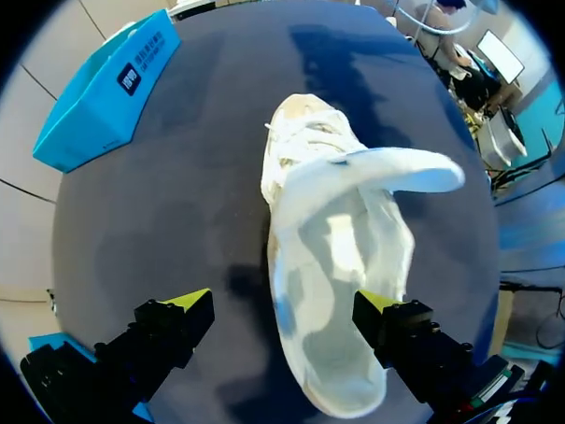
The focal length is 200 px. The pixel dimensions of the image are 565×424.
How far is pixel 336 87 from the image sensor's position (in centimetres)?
25.5

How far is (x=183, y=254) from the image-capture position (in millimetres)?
206

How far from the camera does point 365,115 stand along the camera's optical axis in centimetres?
24.0

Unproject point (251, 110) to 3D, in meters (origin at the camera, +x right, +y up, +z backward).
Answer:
(-0.043, 0.142, -0.249)

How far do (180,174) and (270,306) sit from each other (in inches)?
7.70

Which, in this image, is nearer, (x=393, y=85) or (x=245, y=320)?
(x=245, y=320)

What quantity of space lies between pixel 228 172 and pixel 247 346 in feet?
0.667

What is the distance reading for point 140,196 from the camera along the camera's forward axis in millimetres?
228

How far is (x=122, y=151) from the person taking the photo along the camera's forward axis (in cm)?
25.2

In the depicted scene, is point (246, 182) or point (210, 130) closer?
point (246, 182)

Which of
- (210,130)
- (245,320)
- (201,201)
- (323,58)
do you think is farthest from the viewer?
(323,58)

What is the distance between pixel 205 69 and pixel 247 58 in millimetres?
81

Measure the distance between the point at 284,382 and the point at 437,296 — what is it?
0.712ft

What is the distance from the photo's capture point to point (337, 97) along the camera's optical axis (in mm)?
250

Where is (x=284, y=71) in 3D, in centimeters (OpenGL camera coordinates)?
(0.2, 23.4, -26.8)

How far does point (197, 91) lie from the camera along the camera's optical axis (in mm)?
268

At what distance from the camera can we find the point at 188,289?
0.645 feet
